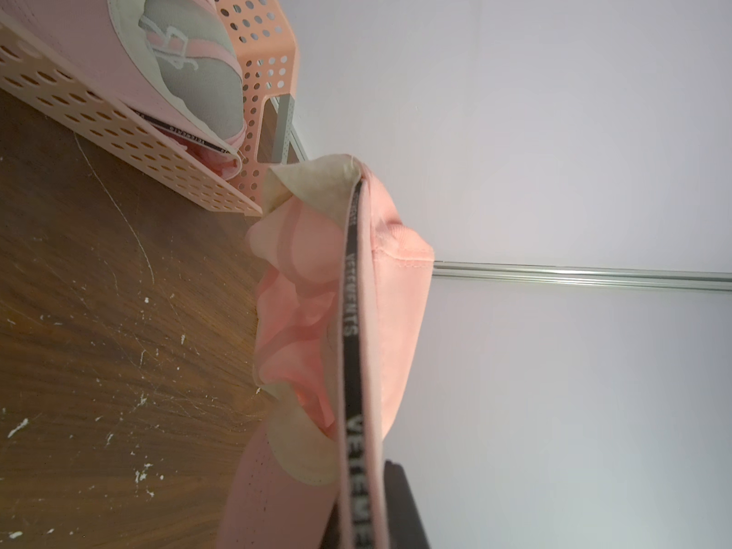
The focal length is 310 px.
The real-world distance between point (x=456, y=337) and point (x=341, y=18) is approximately 0.57m.
The estimated depth of point (x=642, y=171) from the camera is 0.47m.
The range from the camera to point (x=92, y=108) is 0.20m.
